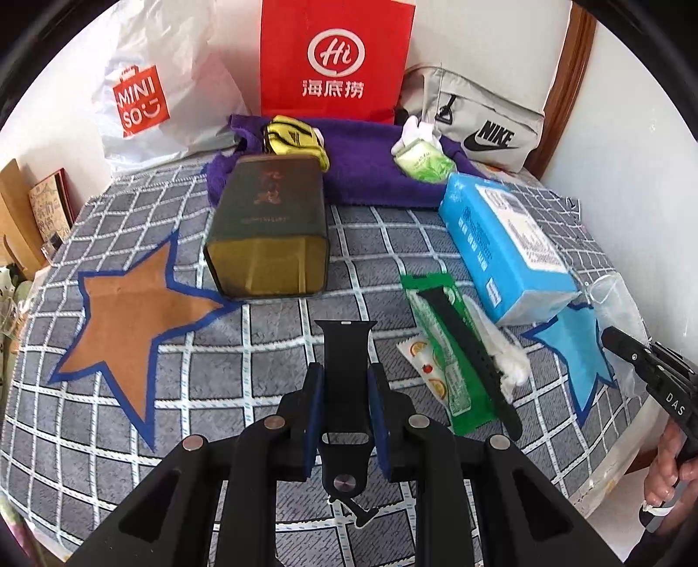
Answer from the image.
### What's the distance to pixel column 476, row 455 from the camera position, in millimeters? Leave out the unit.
63

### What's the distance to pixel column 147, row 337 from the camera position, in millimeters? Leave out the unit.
160

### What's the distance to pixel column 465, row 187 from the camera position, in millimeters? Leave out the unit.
229

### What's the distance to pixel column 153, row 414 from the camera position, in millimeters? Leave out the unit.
131

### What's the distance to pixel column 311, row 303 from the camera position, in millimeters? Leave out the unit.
197

